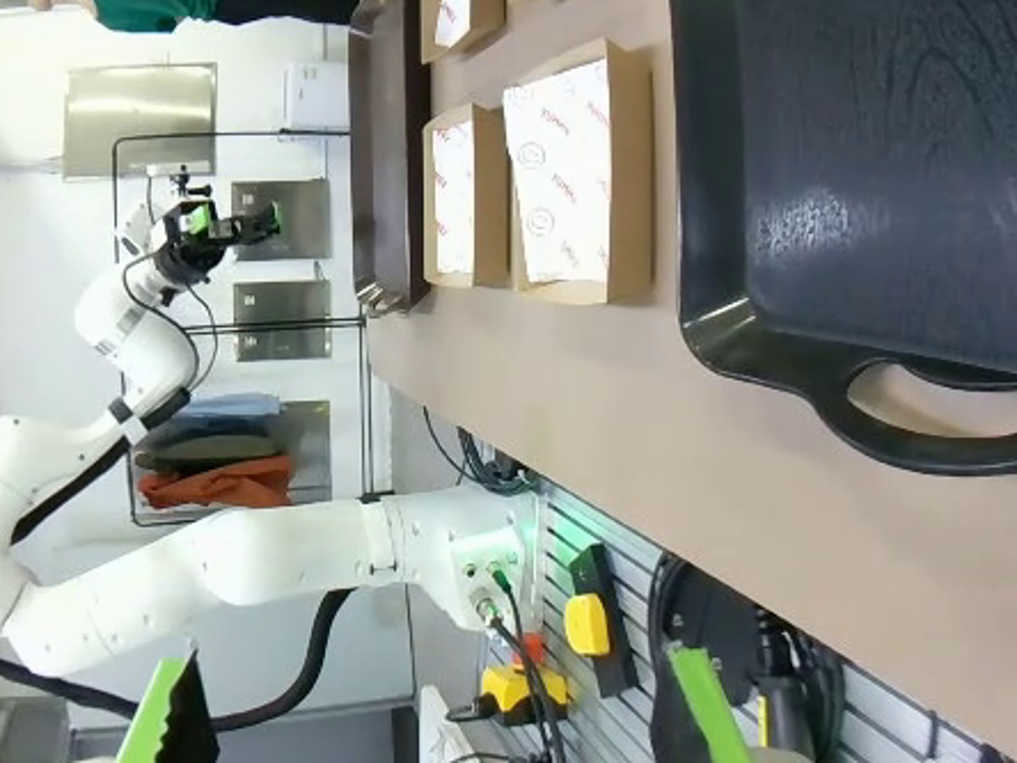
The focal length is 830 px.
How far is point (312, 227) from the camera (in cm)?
418.2
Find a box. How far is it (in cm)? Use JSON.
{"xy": [468, 138], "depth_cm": 62.7}
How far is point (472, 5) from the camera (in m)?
0.58
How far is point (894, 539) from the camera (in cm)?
27.2
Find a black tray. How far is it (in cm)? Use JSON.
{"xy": [910, 42], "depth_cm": 23.2}
